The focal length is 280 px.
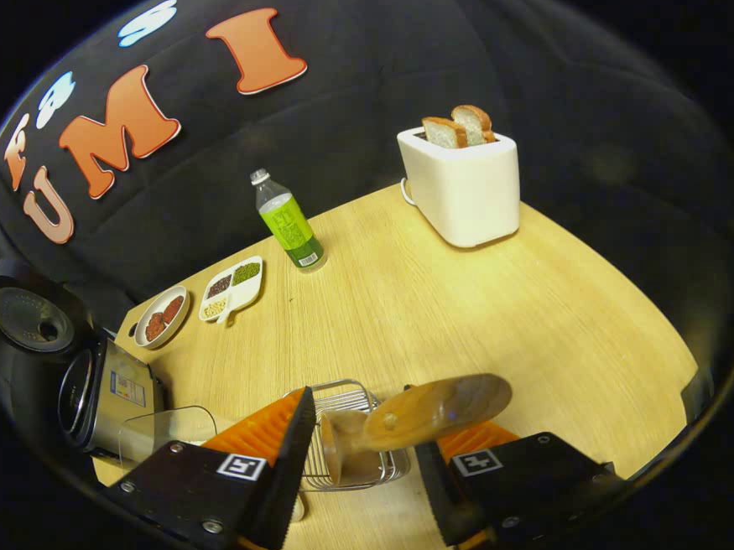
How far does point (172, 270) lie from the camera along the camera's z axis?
0.66 metres

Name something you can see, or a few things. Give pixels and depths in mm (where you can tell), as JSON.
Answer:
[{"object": "bottle", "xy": [288, 220], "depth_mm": 389}, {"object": "rice cooker", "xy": [92, 392]}, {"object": "clear container", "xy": [167, 431]}, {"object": "table", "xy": [485, 299], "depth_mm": 297}, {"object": "wire chopstick holder", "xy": [387, 467]}, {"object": "wooden spoon", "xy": [435, 408]}]

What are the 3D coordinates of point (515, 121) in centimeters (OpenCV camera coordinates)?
(41.8, -47.7, 54.1)

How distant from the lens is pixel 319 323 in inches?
14.24

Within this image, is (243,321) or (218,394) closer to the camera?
(218,394)

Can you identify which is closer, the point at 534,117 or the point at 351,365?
the point at 351,365

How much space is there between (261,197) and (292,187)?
254 mm

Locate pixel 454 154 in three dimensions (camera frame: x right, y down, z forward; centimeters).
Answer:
(10.0, -15.2, 26.3)

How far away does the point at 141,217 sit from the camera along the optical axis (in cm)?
52.1

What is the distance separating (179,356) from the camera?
40.3 cm

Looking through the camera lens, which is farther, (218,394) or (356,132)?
(356,132)

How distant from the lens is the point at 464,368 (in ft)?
0.79

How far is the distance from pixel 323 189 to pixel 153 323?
579 millimetres

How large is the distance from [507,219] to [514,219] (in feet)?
0.05

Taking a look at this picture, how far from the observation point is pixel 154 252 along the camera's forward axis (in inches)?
23.85

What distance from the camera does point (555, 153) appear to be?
534 millimetres

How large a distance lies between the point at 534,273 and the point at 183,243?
79.6 centimetres

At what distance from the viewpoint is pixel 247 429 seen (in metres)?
0.09
